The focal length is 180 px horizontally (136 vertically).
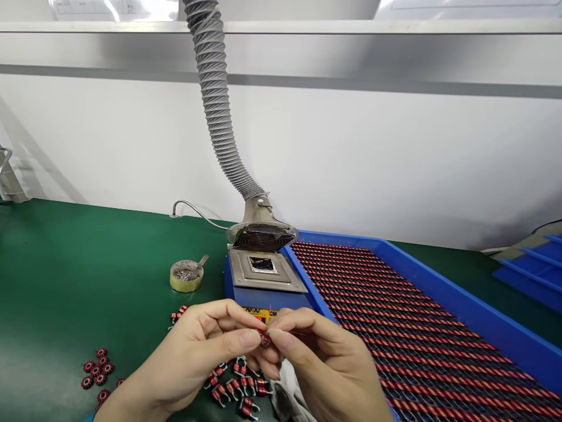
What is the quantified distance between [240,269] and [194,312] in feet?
0.850

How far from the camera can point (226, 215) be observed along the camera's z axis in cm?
79.9

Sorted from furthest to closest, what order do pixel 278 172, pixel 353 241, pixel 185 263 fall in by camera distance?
1. pixel 353 241
2. pixel 278 172
3. pixel 185 263

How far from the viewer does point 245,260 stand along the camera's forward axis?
1.450 feet

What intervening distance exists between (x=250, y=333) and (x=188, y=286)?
31.9 centimetres

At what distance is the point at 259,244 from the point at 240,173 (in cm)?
28.8

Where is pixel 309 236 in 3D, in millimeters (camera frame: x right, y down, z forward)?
(86, 120, 766)

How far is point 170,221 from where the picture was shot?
0.700m

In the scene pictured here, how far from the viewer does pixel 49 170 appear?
0.477m

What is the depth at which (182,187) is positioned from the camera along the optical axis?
2.198 feet

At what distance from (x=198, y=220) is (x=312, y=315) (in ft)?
2.242

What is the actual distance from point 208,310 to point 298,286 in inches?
11.75

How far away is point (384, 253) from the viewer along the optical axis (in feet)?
2.745

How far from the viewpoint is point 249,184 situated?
605 mm

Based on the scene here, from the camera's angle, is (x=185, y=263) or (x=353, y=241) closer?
(x=185, y=263)

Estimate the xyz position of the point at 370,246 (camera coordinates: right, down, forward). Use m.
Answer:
(0.281, 0.167, 0.864)

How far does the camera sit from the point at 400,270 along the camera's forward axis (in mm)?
780

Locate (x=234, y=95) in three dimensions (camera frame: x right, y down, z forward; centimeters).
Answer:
(-12.9, -46.3, 55.3)

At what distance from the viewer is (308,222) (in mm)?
906

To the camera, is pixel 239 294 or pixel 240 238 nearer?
pixel 239 294

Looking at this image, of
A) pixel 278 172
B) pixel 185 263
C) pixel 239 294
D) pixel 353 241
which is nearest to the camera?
pixel 239 294

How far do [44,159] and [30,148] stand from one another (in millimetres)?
70

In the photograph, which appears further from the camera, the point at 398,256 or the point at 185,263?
the point at 398,256
